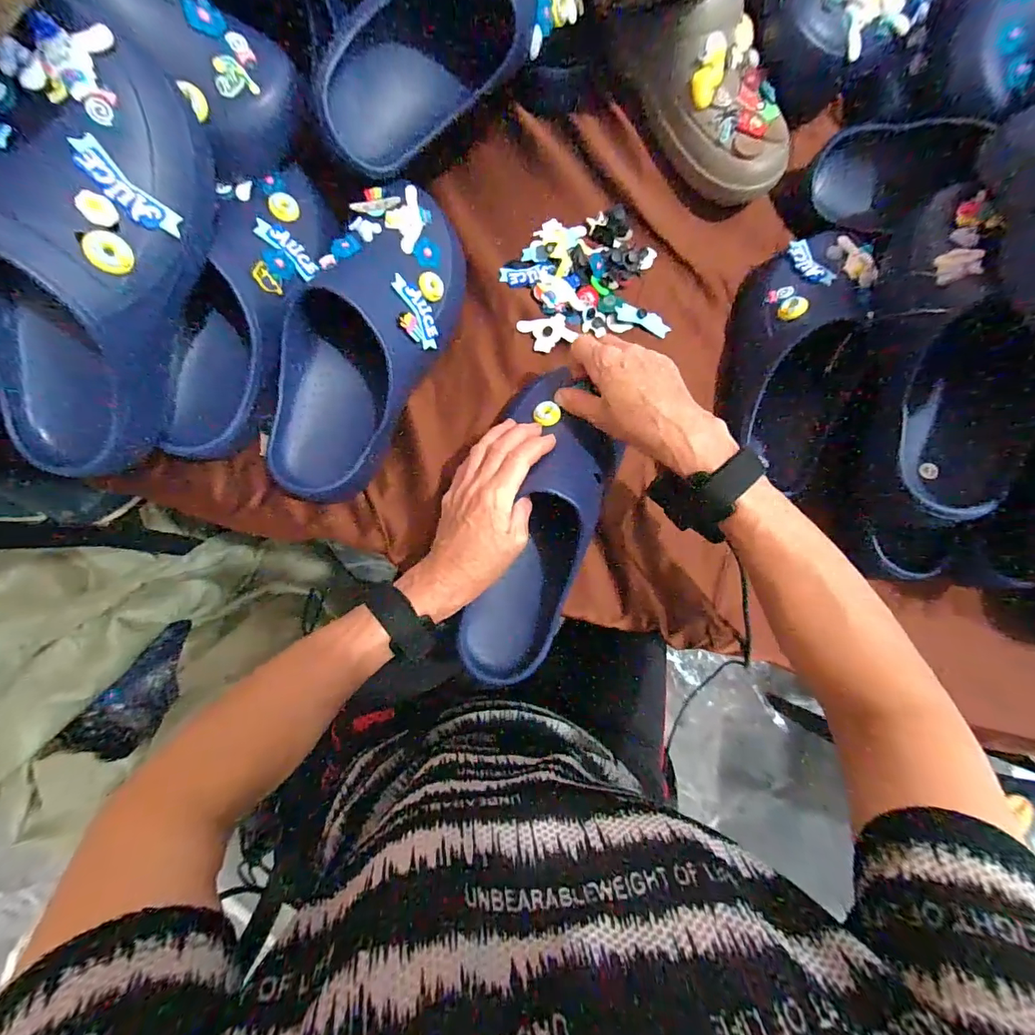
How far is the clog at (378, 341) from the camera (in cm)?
40.1
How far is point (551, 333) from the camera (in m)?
0.45
